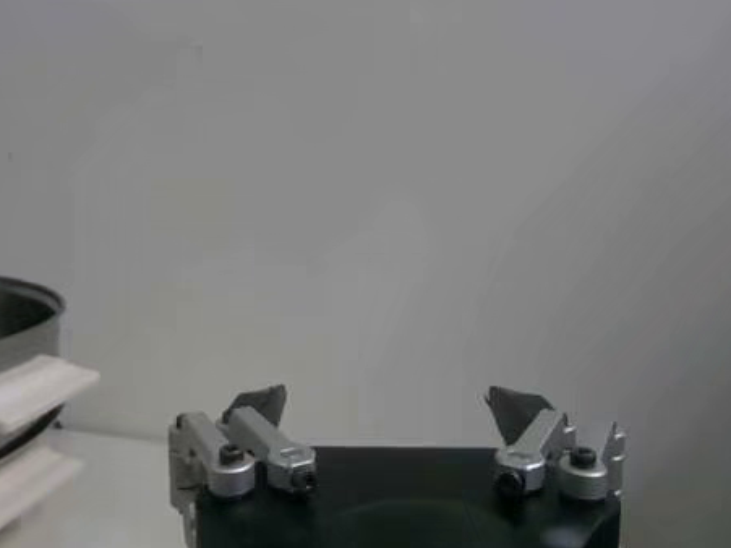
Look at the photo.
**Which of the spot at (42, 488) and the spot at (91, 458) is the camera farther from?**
the spot at (91, 458)

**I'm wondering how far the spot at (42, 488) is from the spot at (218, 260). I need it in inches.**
12.8 inches

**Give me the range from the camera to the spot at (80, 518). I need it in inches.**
19.7 inches

